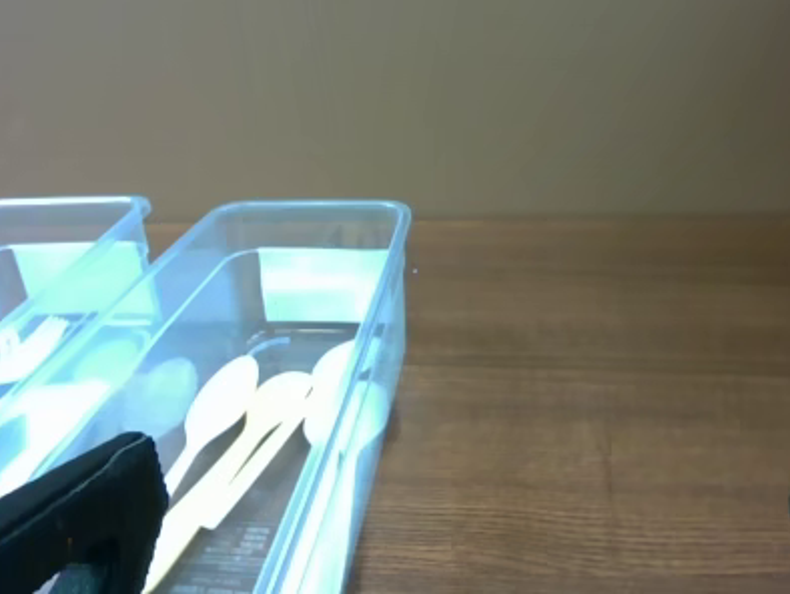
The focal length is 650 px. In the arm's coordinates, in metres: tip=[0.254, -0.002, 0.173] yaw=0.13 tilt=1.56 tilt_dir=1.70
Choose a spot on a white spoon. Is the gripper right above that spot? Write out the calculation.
White spoon: pixel (223, 402)
Spot straight below the gripper: below the image
Offset right in the image ≈ -0.158 m
Offset up in the image ≈ 0.239 m
Image right, in the arm's axes = (cos(yaw), sin(yaw)) = (cos(0.13), sin(0.13)) = (0.992, 0.130)
Image up, in the arm's axes = (-sin(yaw), cos(yaw)) = (-0.130, 0.992)
Move = offset right × image right + offset up × image up = -0.158 × (0.992, 0.130) + 0.239 × (-0.130, 0.992) = (-0.188, 0.217) m
New position = tip + move = (0.254, -0.002) + (-0.188, 0.217) = (0.066, 0.215) m
Length of the move = √((-0.188)² + 0.217²) = 0.287 m
Lined up (within 0.02 m)? 0.287 ≥ 0.02, so no
